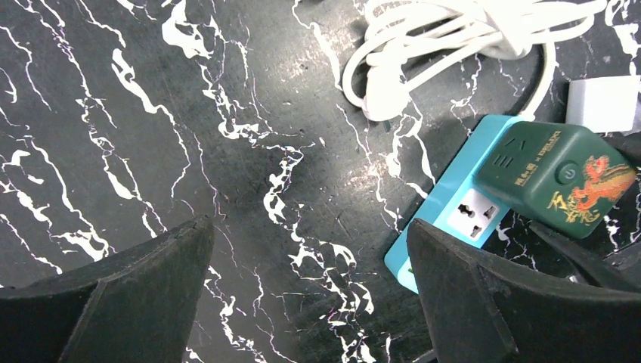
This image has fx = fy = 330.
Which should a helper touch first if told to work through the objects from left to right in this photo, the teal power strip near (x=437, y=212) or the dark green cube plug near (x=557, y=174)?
The teal power strip.
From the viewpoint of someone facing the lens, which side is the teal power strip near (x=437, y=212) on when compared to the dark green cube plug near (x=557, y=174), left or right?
Right.
